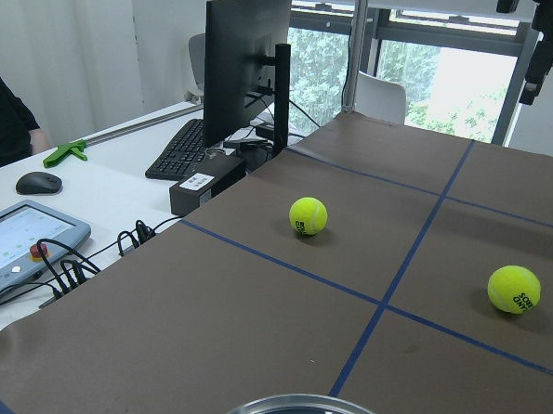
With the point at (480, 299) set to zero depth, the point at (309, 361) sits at -11.9 centimetres.
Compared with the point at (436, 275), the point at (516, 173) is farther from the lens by 36.4 centimetres.
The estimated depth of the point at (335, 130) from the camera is 126.3 centimetres.
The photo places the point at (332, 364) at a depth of 54.4 centimetres.
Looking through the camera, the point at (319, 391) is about 50.7 centimetres away.
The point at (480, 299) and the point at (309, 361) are 30.2 centimetres apart.
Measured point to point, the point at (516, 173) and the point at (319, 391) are 83.8 centimetres apart.
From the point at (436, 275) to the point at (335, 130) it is 65.6 centimetres.
